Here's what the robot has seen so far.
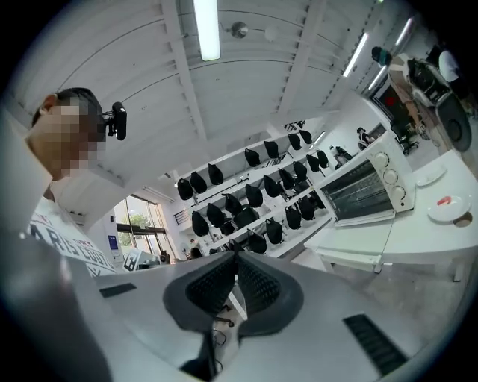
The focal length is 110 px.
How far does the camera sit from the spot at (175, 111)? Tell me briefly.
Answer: Somewhere near 1.34 metres.
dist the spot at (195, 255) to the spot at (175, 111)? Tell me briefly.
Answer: About 2.00 metres, straight-line.
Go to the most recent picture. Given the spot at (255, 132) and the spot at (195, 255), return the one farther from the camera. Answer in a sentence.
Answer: My answer is the spot at (255, 132).
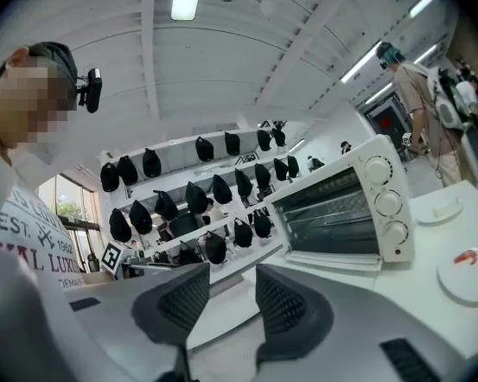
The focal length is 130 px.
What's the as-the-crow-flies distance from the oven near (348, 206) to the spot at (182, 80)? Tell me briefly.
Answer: 2.16 metres
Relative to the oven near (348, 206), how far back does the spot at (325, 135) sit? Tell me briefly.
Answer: About 3.72 metres.
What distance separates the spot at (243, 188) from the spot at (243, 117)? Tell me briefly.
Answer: approx 1.67 metres
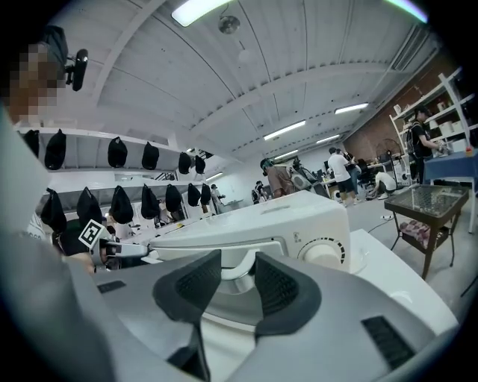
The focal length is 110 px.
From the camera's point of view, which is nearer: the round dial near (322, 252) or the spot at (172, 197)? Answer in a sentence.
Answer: The round dial near (322, 252) is closer.
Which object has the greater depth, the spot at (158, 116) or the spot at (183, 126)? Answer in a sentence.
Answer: The spot at (183, 126), it's more distant.
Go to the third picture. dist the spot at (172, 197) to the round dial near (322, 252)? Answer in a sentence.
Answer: I'd say 1.11 metres.
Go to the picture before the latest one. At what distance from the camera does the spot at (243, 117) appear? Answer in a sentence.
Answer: It's about 2.20 metres away.
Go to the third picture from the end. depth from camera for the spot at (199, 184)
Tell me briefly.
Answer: 1.16 metres or so.
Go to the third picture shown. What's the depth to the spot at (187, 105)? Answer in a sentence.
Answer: The depth is 1.59 metres.
